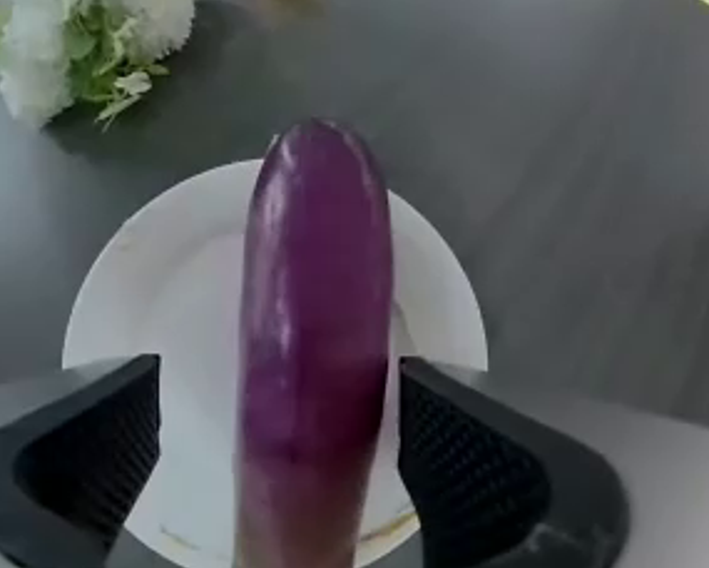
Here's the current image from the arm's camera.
I need the actual distance from the eggplant located at (312, 355) to pixel (148, 327), not the on-screen one. Answer in inches. Round it.
About 3 in.
depth from camera for the eggplant located at (312, 355)
Answer in inches. Round it.
About 4 in.
Depth reading at pixel (125, 270) (inches)? Round it.
About 5 in.
camera to pixel (583, 8) distance pls
Answer in inches. Round it.
About 8 in.
Could you estimate how far pixel (217, 80) is from the camera (inches)? Round it.
About 7 in.
